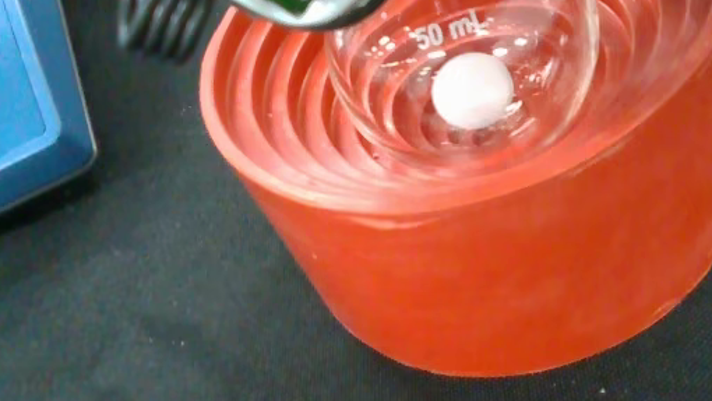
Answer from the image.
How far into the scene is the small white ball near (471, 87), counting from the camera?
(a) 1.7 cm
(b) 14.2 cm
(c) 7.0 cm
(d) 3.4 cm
(b)
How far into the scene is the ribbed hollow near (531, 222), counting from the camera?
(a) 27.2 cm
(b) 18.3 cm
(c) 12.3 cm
(c)
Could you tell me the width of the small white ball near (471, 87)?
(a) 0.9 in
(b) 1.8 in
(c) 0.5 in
(c)
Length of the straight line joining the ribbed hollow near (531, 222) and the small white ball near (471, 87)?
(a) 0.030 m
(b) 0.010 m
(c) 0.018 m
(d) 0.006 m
(a)
